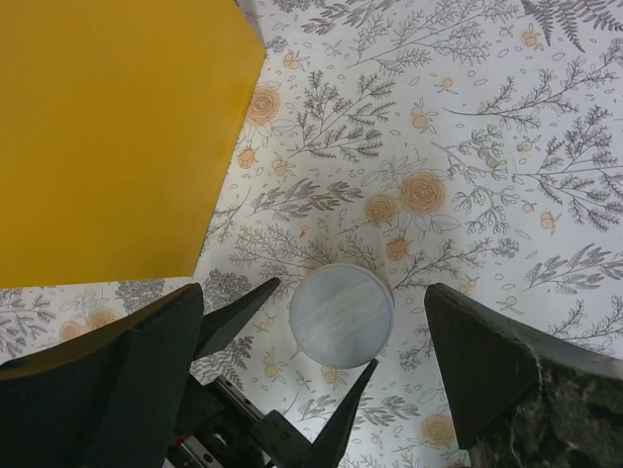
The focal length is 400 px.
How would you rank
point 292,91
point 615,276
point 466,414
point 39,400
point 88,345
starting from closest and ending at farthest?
point 39,400
point 88,345
point 466,414
point 615,276
point 292,91

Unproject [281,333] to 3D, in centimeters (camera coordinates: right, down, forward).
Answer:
(-2.9, 9.5, 37.9)

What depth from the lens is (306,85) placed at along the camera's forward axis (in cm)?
39.0

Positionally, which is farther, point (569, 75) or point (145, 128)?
point (569, 75)

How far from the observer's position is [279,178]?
1.278 ft

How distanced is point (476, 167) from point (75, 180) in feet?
1.015

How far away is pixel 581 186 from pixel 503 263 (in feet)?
0.298

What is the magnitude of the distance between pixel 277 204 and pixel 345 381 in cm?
17.9

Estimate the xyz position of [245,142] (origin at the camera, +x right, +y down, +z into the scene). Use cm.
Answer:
(-6.6, -9.2, 40.0)

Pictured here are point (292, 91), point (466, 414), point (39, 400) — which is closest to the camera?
point (39, 400)

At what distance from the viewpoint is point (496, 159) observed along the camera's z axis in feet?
1.135

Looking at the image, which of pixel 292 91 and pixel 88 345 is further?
pixel 292 91

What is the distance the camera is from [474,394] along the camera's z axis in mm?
104

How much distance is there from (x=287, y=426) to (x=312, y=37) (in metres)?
0.351

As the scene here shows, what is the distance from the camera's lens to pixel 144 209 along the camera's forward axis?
29.9 cm

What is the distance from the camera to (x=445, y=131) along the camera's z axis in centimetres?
35.7

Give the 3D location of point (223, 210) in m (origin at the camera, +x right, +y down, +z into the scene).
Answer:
(-0.088, -0.023, 0.400)

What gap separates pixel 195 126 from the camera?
32.7 cm

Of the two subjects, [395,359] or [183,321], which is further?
[395,359]

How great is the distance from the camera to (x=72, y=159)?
0.737ft

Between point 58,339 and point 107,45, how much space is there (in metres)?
0.348

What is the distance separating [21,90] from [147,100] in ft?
0.286

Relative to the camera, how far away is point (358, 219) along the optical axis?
14.55 inches
